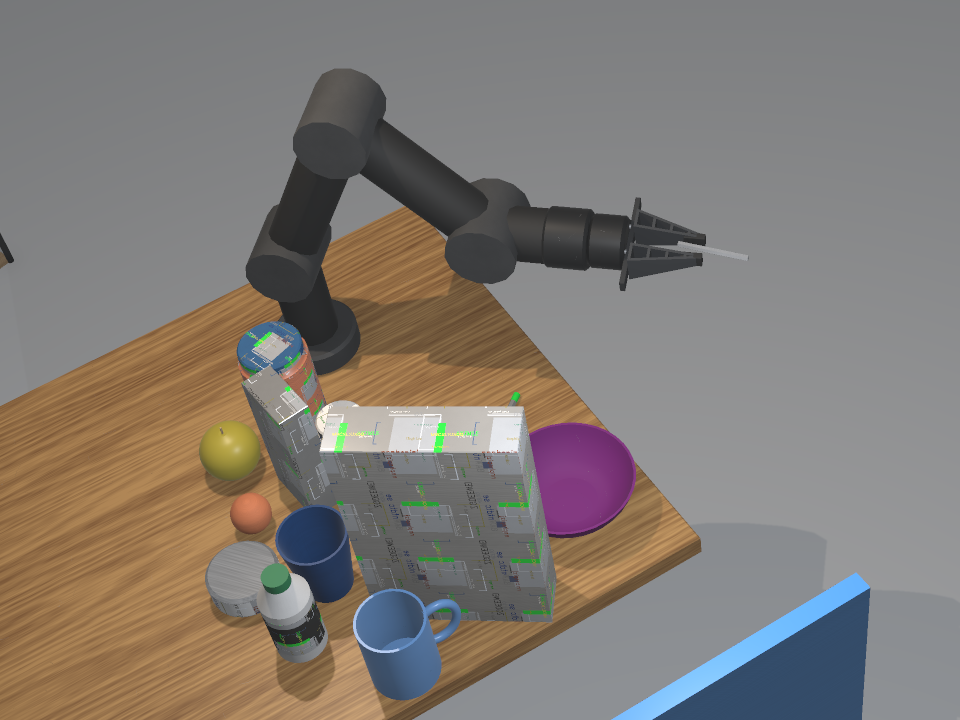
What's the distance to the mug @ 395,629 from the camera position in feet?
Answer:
5.7
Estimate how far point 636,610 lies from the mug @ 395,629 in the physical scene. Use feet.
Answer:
3.6
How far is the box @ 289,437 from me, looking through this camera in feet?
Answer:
5.9
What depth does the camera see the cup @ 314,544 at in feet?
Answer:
6.0
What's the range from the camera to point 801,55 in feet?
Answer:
12.1
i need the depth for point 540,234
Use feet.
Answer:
5.9
